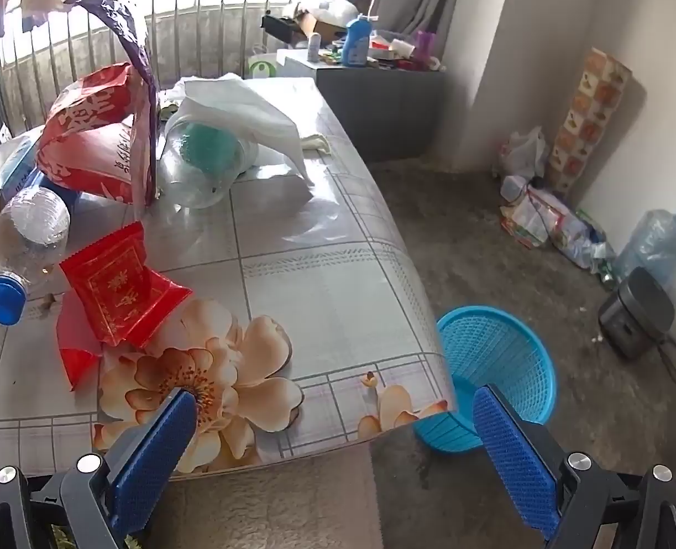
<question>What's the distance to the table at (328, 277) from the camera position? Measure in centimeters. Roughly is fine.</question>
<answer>22 cm</answer>
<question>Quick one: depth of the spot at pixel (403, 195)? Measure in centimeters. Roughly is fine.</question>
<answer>115 cm</answer>
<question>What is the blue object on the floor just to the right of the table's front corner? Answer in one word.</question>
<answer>Basket</answer>
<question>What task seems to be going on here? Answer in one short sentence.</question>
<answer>A gripper seems to be clearing litter off a table.</answer>
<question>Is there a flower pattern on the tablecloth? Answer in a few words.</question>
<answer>Yes, there is.</answer>
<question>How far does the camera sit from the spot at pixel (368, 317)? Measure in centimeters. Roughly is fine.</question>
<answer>20 cm</answer>
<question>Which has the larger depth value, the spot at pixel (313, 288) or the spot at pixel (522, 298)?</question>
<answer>the spot at pixel (522, 298)</answer>
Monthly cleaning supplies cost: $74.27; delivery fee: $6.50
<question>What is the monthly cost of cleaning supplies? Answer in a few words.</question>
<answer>$74.27</answer>
